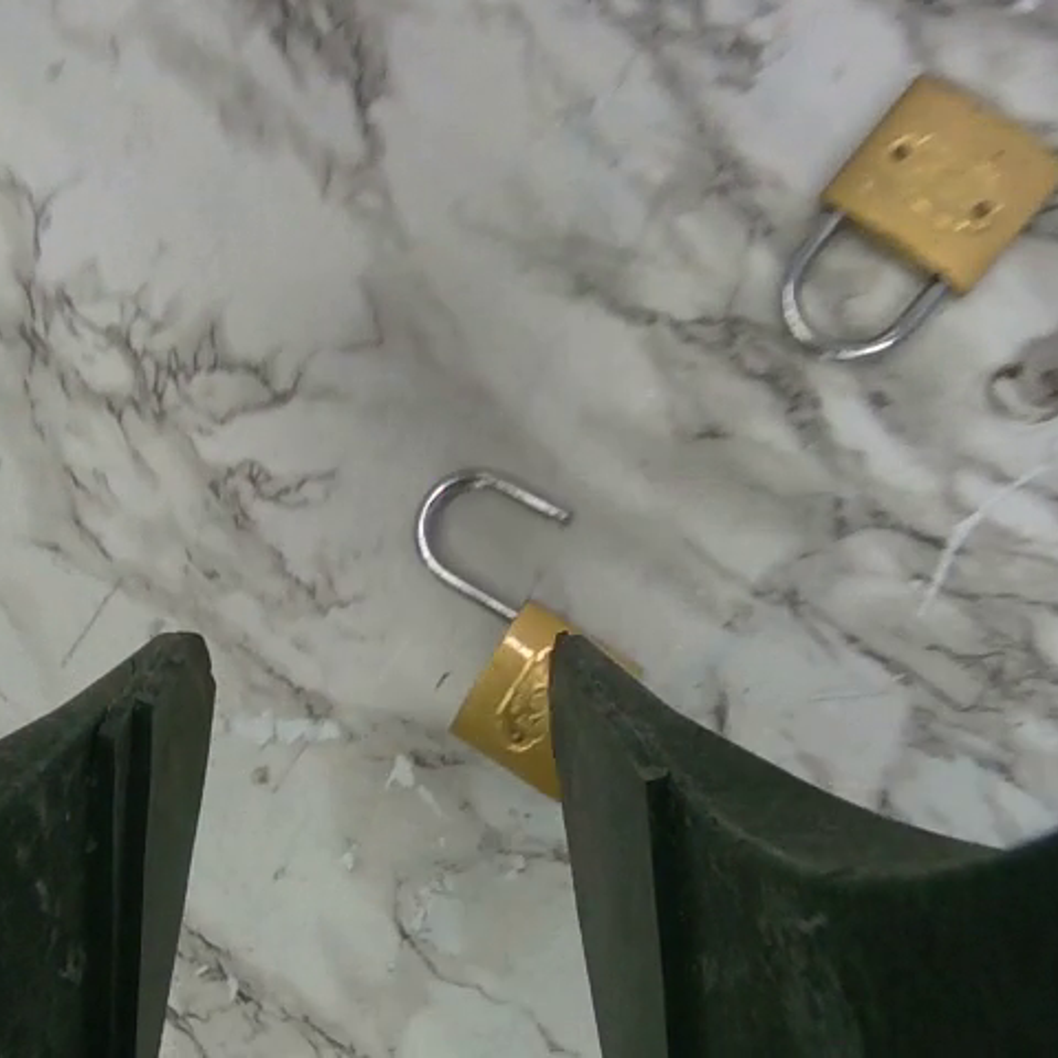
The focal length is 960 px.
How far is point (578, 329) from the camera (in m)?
0.227
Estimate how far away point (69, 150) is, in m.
0.268
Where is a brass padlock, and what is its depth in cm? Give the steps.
Location: (946, 181)
Edges: (839, 174), (973, 285)
Span in the image = sqrt((973 - 839)^2 + (285 - 174)^2) = 174 px
Actual span: about 3.6 cm
Distance = focal length * actual span / span in the image = 960 * 3.6 / 174 = 19.9 cm
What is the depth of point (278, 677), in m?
0.249
